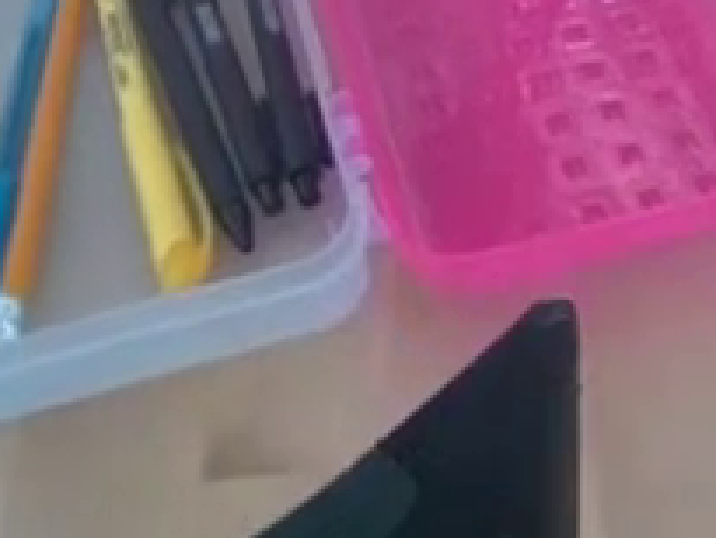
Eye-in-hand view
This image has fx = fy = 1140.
Operator: Determine the distance from pixel x=441, y=242 to the box at x=571, y=33. Use m. Just the number.
Robot: 0.088
Operator: Range to the box at x=571, y=33, in m? Just the number.
Robot: 0.347
Operator: What's the straight distance from pixel x=410, y=106 over to pixel x=382, y=361, in m? Just the number.
Robot: 0.084
Operator: At what distance from the camera does pixel x=64, y=207 appear, in m? Just the number.
Robot: 0.337
Operator: please estimate depth for pixel x=668, y=393
Use m. Just the number.
Robot: 0.280
Operator: How distant is pixel x=64, y=207 from pixel x=246, y=179, in m? Just the number.
Robot: 0.053
Operator: Quick one: depth of pixel x=36, y=246, in m? Just the number.
Robot: 0.325
Operator: Compute the depth of pixel x=382, y=361 in camera coordinates. Use m. Just the number.
Robot: 0.298
